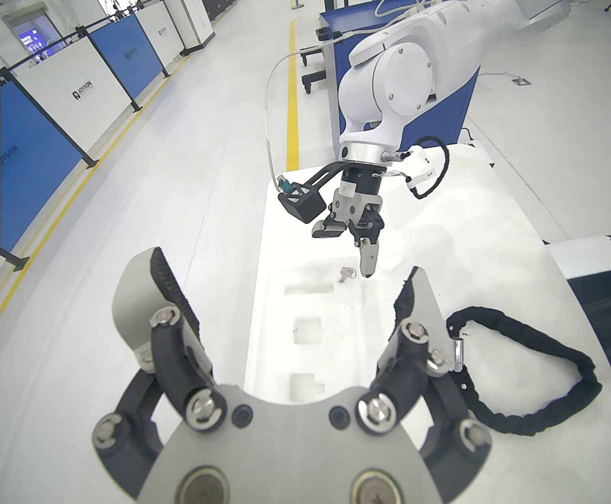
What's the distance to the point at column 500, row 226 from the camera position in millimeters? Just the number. 463
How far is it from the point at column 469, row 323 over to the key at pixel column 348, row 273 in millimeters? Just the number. 222
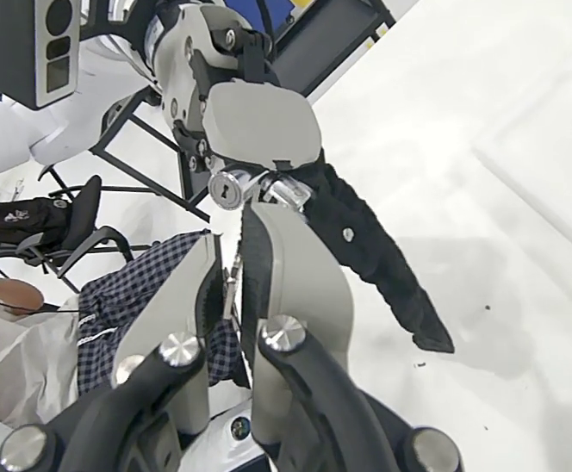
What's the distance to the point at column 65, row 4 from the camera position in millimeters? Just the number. 183
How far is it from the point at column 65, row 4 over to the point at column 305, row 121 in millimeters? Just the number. 128
